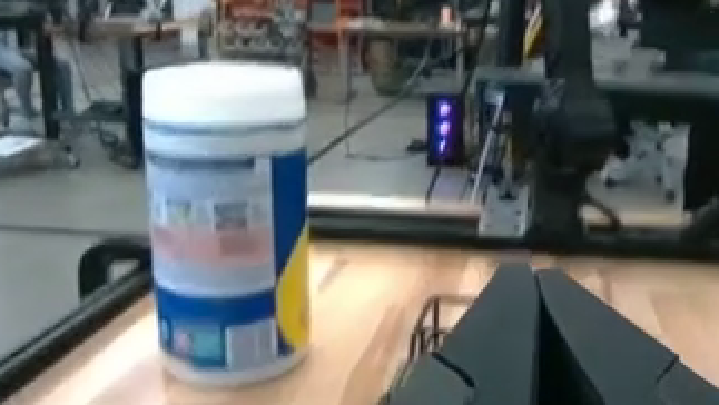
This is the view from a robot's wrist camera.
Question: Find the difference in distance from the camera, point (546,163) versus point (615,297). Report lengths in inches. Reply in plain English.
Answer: Relative to point (615,297), point (546,163) is further back by 4.1 in.

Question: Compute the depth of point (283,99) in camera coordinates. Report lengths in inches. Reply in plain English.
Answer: The camera is separated from point (283,99) by 19.0 in.

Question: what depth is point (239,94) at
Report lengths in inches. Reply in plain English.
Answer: The camera depth at point (239,94) is 18.4 in.

